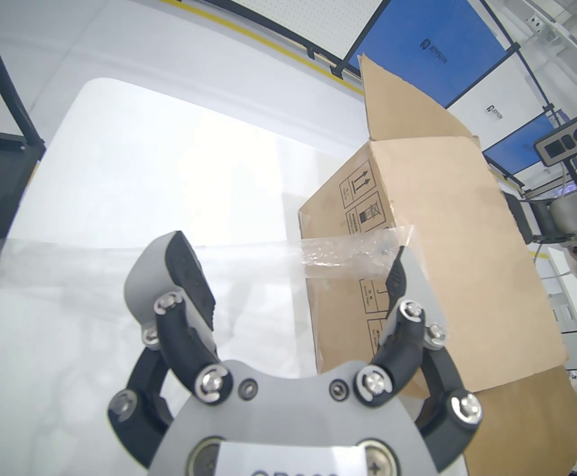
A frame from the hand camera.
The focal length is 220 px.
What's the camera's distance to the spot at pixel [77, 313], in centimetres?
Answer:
18.5 centimetres
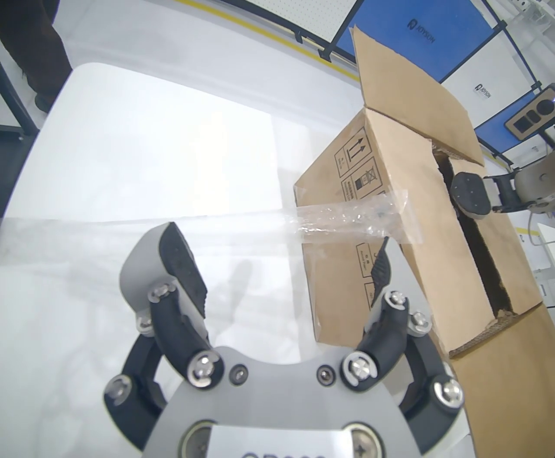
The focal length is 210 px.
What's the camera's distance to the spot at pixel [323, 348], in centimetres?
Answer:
26.7 centimetres
